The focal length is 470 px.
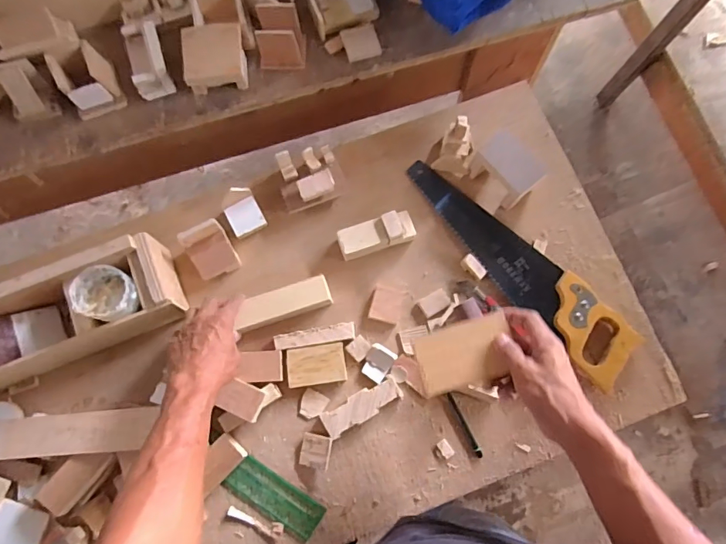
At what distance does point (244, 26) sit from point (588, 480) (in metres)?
0.730

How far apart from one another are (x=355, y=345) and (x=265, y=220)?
224mm

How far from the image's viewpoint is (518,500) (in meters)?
1.288

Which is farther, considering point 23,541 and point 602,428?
point 23,541

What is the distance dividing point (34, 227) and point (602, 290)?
156.8 cm

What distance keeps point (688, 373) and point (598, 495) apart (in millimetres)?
1209

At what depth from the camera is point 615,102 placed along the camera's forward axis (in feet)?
5.048

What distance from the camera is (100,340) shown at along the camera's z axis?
23.33 inches

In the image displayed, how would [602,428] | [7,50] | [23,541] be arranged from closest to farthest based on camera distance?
[602,428] < [23,541] < [7,50]

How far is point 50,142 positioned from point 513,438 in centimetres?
76.6

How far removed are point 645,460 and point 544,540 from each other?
14.14 inches

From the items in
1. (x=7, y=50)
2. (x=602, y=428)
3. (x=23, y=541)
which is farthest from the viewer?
(x=7, y=50)

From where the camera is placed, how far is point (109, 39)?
2.563 ft

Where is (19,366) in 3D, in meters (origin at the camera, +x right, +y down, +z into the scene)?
(-0.422, 0.119, 0.574)

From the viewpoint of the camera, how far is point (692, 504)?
1.209 meters

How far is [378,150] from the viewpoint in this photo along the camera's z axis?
73.8cm

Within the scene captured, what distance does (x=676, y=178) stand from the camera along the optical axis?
1.483 meters

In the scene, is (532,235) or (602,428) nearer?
(602,428)

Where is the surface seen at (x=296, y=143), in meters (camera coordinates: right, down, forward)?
(-0.206, -0.390, 1.495)

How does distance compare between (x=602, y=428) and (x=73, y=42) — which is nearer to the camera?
(x=602, y=428)

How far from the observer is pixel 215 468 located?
1.930ft

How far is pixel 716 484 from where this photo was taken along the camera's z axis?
1.215 meters

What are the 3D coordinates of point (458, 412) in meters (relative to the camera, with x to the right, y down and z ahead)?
(0.129, 0.191, 0.613)
